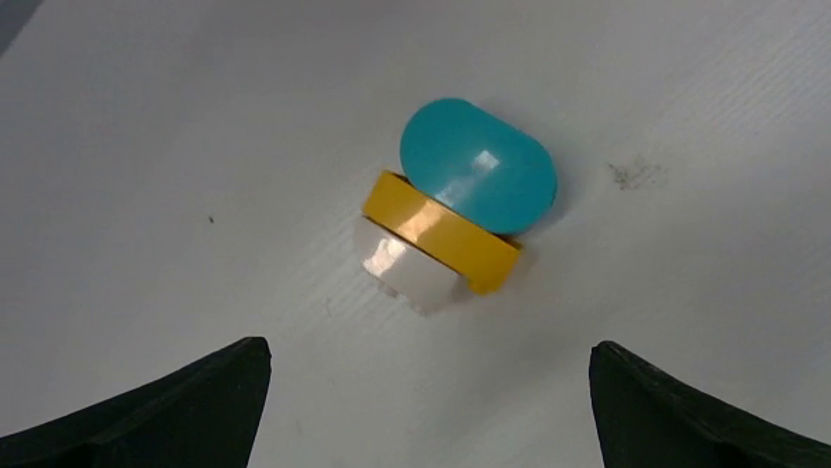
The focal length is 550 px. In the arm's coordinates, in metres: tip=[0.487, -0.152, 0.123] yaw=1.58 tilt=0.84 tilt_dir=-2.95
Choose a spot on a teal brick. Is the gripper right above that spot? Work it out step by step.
Teal brick: pixel (479, 165)
Spot straight below the gripper: (476, 314)
Error right in the picture ≈ 0.006 m
Error up in the picture ≈ 0.060 m
Picture right, in the arm's axes = (cos(yaw), sin(yaw)) = (cos(1.58), sin(1.58)) = (-0.009, 1.000)
Picture up, in the arm's axes = (-sin(yaw), cos(yaw)) = (-1.000, -0.009)
Move = error right × picture right + error up × picture up = 0.006 × (-0.009, 1.000) + 0.060 × (-1.000, -0.009) = (-0.060, 0.005) m
Goal = tip + move = (0.487, -0.152) + (-0.060, 0.005) = (0.427, -0.147) m
Distance to move = √((-0.060)² + 0.005²) = 0.060 m
Lined up (within 0.02 m)? 0.060 ≥ 0.02, so no
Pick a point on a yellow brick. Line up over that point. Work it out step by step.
Yellow brick: pixel (444, 236)
Spot straight below the gripper: (476, 314)
Error right in the picture ≈ -0.008 m
Error up in the picture ≈ 0.034 m
Picture right, in the arm's axes = (cos(yaw), sin(yaw)) = (cos(1.58), sin(1.58)) = (-0.009, 1.000)
Picture up, in the arm's axes = (-sin(yaw), cos(yaw)) = (-1.000, -0.009)
Move = error right × picture right + error up × picture up = -0.008 × (-0.009, 1.000) + 0.034 × (-1.000, -0.009) = (-0.034, -0.008) m
Goal = tip + move = (0.487, -0.152) + (-0.034, -0.008) = (0.453, -0.160) m
Distance to move = √((-0.034)² + (-0.008)²) = 0.035 m
Lined up already (within 0.02 m)? 0.035 ≥ 0.02, so no
